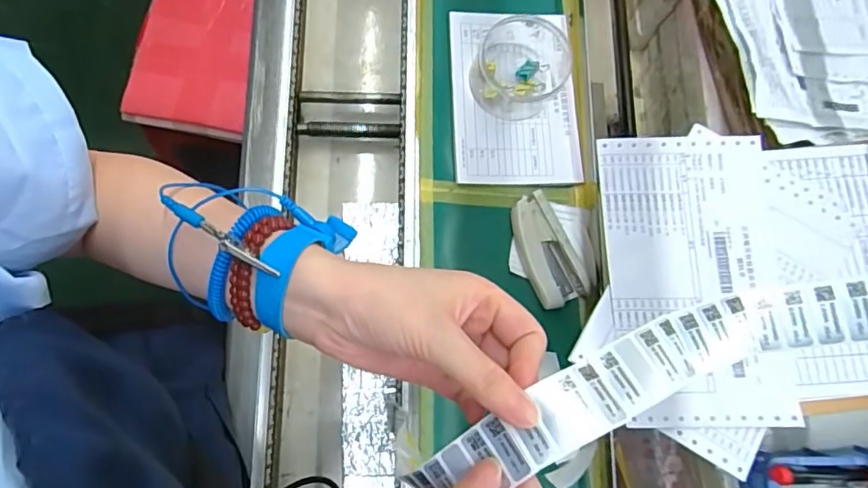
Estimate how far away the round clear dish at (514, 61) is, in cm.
59.9
